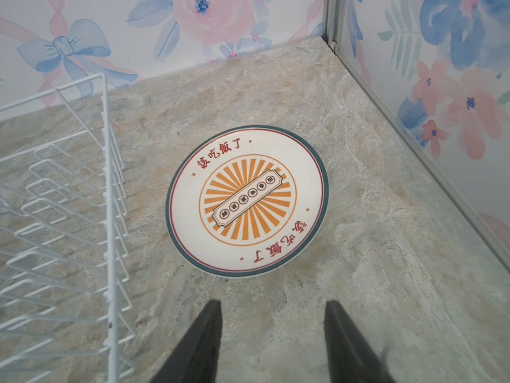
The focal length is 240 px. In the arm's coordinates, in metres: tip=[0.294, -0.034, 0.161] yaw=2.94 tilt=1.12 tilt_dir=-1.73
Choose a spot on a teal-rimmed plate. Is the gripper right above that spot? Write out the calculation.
Teal-rimmed plate: pixel (246, 201)
Where the gripper would land: (287, 347)
Error right in the image ≈ -0.038 m
Error up in the image ≈ 0.125 m
Image right, in the arm's axes = (cos(yaw), sin(yaw)) = (cos(2.94), sin(2.94)) = (-0.980, 0.200)
Image up, in the arm's axes = (-sin(yaw), cos(yaw)) = (-0.200, -0.980)
Move = error right × image right + error up × image up = -0.038 × (-0.980, 0.200) + 0.125 × (-0.200, -0.980) = (0.012, -0.130) m
Goal = tip + move = (0.294, -0.034) + (0.012, -0.130) = (0.306, -0.164) m
Length of the move = √(0.012² + (-0.130)²) = 0.131 m
Lined up (within 0.02 m)? 0.131 ≥ 0.02, so no
